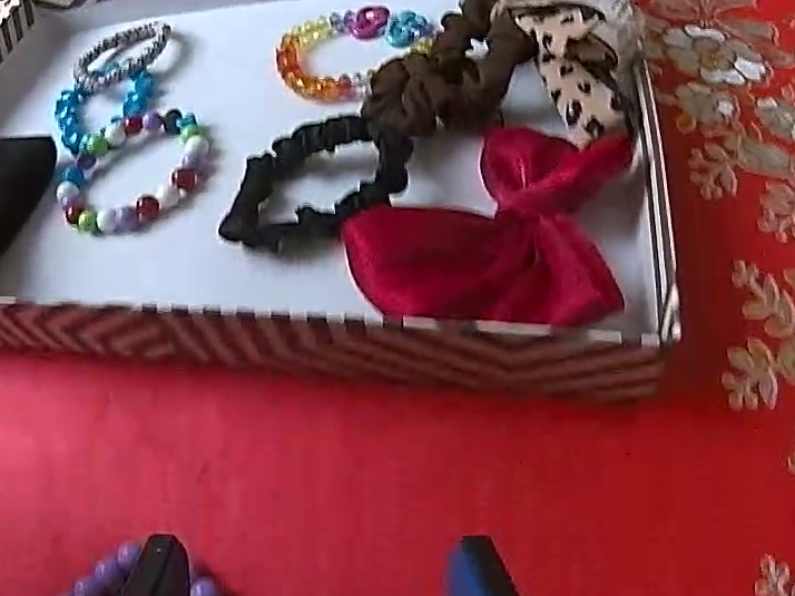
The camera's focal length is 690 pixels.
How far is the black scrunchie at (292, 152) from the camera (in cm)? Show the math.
Real size: about 7.1 cm
Edge pixels: (227, 240), (397, 129)
Apparent size = sqrt((397 - 227)^2 + (240 - 129)^2) = 203 px
Depth = focal length * real size / apparent size = 690 * 7.1 / 203 = 24.1 cm
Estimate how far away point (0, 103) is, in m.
0.338
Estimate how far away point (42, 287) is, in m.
0.265
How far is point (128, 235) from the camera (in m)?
0.266
